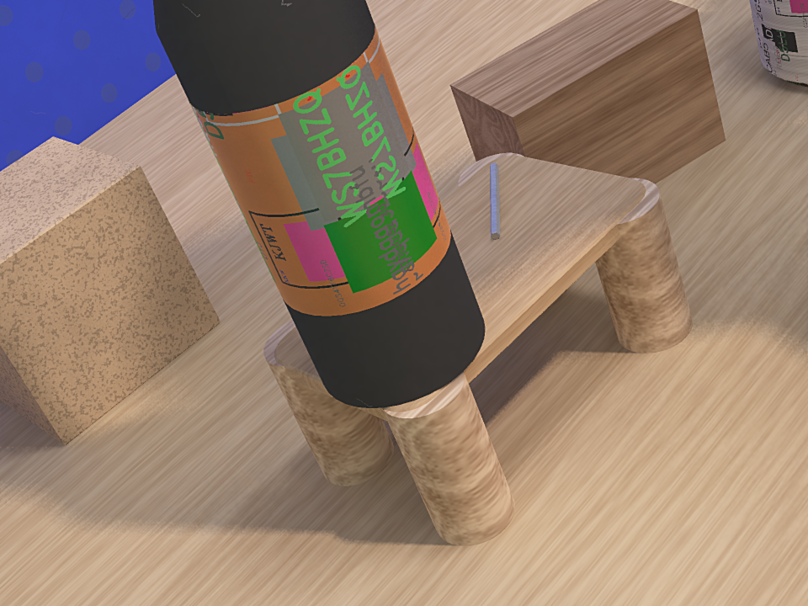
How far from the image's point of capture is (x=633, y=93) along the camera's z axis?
22.72 inches

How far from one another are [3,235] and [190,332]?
0.10 meters

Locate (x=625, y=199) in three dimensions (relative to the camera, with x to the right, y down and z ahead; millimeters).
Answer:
(82, -38, 486)

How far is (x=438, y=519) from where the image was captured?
0.46 meters

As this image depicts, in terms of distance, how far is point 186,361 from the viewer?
2.012ft

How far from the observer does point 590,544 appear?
0.44m

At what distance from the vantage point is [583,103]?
0.57 meters

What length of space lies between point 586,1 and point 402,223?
0.42 metres

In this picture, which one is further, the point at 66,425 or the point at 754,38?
the point at 754,38

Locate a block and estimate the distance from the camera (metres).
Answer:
[600,93], 0.569 metres

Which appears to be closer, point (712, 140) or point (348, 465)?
point (348, 465)

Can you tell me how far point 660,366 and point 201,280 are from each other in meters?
0.26

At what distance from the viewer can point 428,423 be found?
0.43 m

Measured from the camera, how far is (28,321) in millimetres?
563

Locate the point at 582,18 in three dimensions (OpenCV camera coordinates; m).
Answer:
(0.082, -0.131, 0.605)

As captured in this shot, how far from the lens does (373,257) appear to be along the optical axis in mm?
401

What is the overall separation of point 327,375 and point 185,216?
314mm

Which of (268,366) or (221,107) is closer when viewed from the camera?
(221,107)
